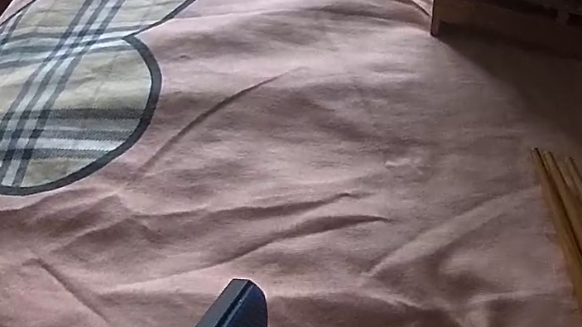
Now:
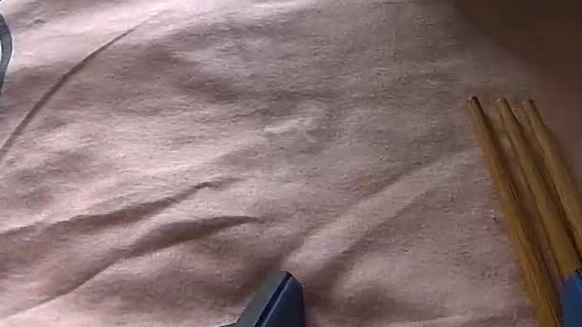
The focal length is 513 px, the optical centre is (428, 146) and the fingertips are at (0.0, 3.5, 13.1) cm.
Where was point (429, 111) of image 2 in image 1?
[503, 161]
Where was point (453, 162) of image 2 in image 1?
[519, 196]
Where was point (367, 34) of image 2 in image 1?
[457, 104]
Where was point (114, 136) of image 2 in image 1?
[267, 154]
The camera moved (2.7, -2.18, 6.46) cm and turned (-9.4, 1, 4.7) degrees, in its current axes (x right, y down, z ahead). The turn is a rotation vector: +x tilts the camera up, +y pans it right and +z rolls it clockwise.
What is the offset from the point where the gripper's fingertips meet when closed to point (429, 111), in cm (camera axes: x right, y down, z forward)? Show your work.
Same point in image 1: (503, 161)
Lens distortion: small
With the camera's turn undone = (503, 161) rotated by (9.4, -1, -4.7) degrees = (492, 71)
Parallax in x = 492 - 429 = 63 px
Pixels from centre = 492 - 428 = 64 px
Depth = (focal length × move right - pixels from centre × move ahead) / parallax = (513 × 2.7 - 64 × 6.46) / 63 = (1385.1 - 413.44) / 63 = 971.66 / 63 = 15.4 cm
Right of the camera = (x - centre x) × depth / focal length = (429 - 428) × 15.4 / 513 = 0.0 cm
Down from the camera = (y - centre y) × depth / focal length = (111 - 146) × 15.4 / 513 = -1.1 cm
From the fingertips = (right, down, depth) - fingertips = (0.0, -1.1, 15.4) - (0.0, 3.5, 13.1) = (0.0, -4.6, 2.3) cm
Would the fingertips close on that exact spot? no
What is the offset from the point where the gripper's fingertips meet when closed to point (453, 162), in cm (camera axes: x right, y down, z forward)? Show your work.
Same point in image 1: (519, 196)
Lens distortion: small
With the camera's turn undone = (519, 196) rotated by (9.4, -1, -4.7) degrees = (510, 104)
Parallax in y = 104 - 162 = -58 px
Pixels from centre = 104 - 146 = -42 px
Depth = (focal length × move down - pixels from centre × move ahead) / parallax = (513 × (-2.18) - (-42) × 6.46) / (-58) = (-1118.34 - (-271.32)) / (-58) = -847.02 / (-58) = 14.6 cm
Right of the camera = (x - centre x) × depth / focal length = (453 - 428) × 14.6 / 513 = 0.7 cm
Down from the camera = (y - centre y) × depth / focal length = (162 - 146) × 14.6 / 513 = 0.5 cm
From the fingertips = (right, down, depth) - fingertips = (0.7, 0.5, 14.6) - (0.0, 3.5, 13.1) = (0.7, -3.0, 1.5) cm
Would the fingertips close on that exact spot? no
